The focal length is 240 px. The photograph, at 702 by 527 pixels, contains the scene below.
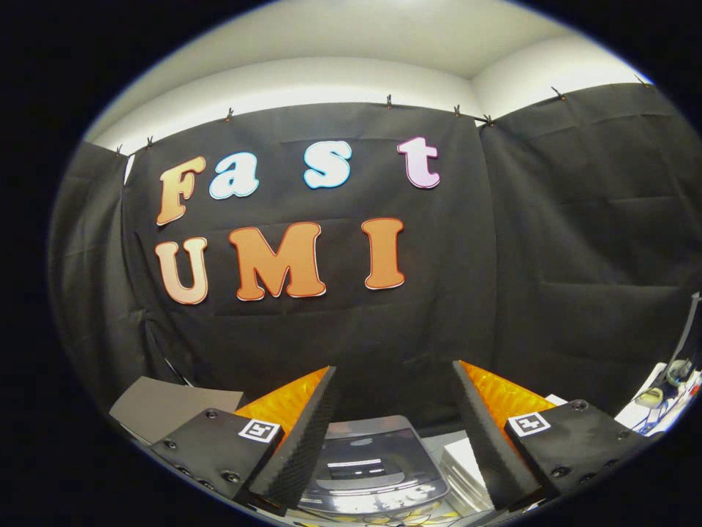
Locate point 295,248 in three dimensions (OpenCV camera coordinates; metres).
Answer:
(-0.220, -0.068, 0.929)

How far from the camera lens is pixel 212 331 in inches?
36.69

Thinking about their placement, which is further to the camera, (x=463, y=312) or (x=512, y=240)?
(x=463, y=312)

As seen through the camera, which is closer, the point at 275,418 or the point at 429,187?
the point at 275,418

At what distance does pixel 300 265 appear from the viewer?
937mm

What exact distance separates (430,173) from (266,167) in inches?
27.98

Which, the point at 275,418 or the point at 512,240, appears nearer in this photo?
the point at 275,418

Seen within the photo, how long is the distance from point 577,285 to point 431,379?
864 millimetres

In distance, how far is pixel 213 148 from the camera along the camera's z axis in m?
0.857

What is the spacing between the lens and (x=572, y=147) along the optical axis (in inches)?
20.72

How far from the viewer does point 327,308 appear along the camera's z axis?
0.960 m

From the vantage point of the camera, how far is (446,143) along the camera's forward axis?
958mm

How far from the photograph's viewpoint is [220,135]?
853 mm

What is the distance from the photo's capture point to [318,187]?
92.2 cm

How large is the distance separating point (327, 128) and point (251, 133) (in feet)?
1.161

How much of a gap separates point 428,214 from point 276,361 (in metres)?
1.003

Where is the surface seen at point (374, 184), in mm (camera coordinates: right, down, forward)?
(85, -378, 943)
